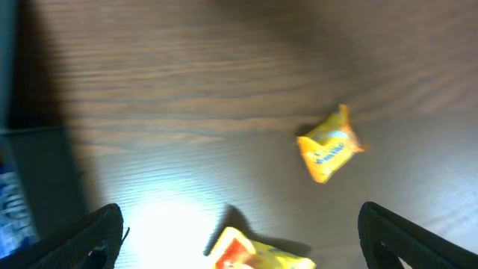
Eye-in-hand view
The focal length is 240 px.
1. does the tool need to go right to center on the yellow snack packet at (329, 145)
Write 1 for yes and 0 for no.
1
2. If we only count the gripper's forward direction, how far is the yellow snack packet at (329, 145) from the fingertips?
About 168 mm
